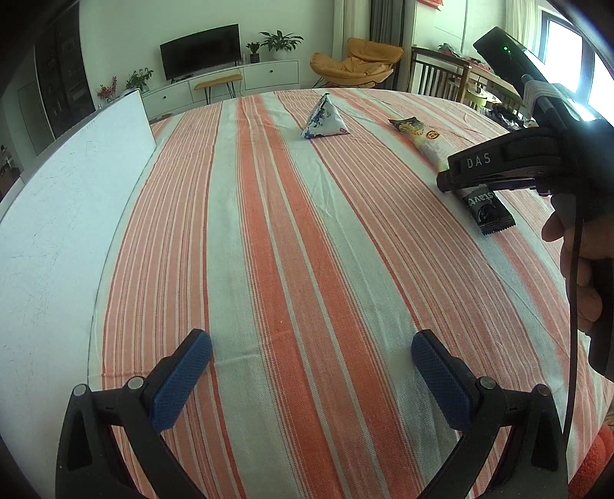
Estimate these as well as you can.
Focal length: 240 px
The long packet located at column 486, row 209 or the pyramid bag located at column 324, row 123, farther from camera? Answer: pyramid bag
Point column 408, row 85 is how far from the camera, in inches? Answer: 66.9
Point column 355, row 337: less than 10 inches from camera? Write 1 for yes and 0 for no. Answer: 1
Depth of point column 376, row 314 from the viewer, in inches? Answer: 4.7
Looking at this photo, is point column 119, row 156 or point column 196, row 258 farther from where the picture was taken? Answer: point column 119, row 156
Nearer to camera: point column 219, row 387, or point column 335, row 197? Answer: point column 219, row 387
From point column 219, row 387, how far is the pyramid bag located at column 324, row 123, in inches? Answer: 10.1
